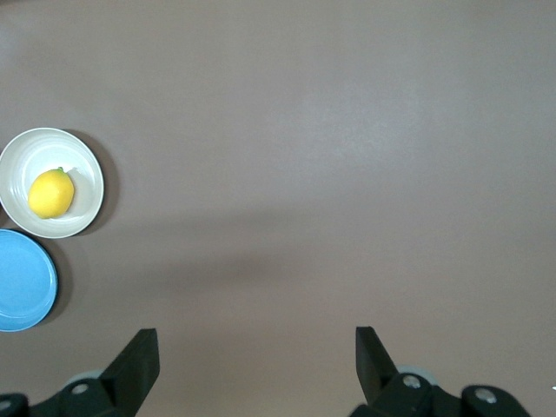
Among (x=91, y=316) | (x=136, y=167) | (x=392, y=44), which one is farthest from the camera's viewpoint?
(x=91, y=316)

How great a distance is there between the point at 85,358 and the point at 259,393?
35.2cm

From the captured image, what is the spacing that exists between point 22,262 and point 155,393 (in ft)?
1.19

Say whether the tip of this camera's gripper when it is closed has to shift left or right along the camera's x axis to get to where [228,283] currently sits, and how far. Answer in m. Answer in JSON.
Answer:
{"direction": "left", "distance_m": 0.084}

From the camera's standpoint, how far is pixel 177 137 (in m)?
0.60

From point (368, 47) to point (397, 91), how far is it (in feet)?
0.29

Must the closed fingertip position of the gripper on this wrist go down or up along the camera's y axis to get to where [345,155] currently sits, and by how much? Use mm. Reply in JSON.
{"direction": "up", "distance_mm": 156}

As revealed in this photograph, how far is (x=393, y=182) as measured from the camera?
59.2 cm

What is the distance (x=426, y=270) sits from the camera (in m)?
0.61

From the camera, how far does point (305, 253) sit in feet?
2.01

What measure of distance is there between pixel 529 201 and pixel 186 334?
2.203 ft

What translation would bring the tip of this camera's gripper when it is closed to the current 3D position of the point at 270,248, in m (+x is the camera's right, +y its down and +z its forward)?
(-0.006, 0.012, 0.452)

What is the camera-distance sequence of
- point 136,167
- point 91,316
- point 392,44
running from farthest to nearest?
point 91,316
point 136,167
point 392,44

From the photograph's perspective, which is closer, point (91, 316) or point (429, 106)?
point (429, 106)

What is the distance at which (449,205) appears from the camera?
1.943ft

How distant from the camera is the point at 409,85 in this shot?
0.57m

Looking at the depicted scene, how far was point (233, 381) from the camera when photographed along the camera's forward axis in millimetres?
651

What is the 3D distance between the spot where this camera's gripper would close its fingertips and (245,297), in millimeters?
480

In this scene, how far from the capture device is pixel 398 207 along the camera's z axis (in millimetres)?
597

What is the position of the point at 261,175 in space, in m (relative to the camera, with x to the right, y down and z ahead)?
(-0.034, -0.062, 0.601)

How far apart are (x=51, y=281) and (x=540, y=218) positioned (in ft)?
2.96

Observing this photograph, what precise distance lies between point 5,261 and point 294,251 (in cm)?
55.1

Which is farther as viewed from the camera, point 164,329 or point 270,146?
point 164,329

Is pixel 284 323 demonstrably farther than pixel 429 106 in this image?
Yes

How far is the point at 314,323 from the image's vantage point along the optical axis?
62.9 centimetres

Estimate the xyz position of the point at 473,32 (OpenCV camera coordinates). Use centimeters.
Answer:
(32.3, -29.7, 55.7)

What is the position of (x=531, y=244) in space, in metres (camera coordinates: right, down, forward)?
(0.448, 0.062, 0.593)
